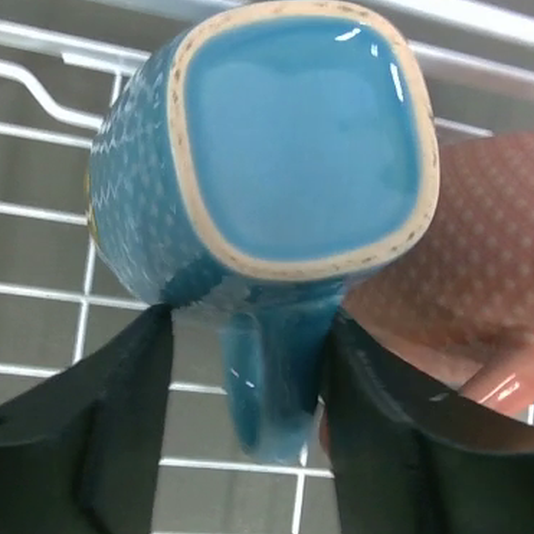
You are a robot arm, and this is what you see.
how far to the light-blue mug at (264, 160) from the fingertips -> Approximately 6.2 cm.
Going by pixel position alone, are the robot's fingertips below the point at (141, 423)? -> No.
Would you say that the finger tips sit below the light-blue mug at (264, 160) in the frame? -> Yes.
